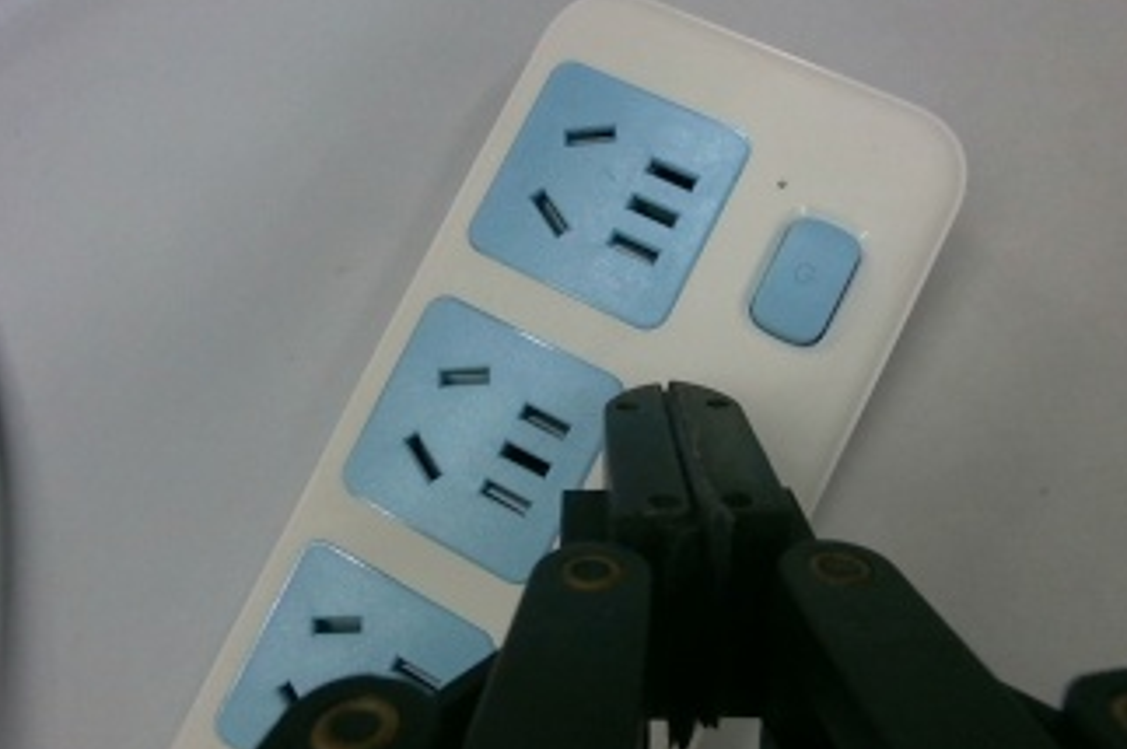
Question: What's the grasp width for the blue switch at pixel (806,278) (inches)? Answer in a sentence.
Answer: The blue switch at pixel (806,278) is roughly 0.5 in across.

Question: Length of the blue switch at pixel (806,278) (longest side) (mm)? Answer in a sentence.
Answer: The overall length of the blue switch at pixel (806,278) works out to 19 mm.

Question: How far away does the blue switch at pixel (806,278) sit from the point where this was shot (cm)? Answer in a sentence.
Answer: The camera is separated from the blue switch at pixel (806,278) by 11.2 cm.

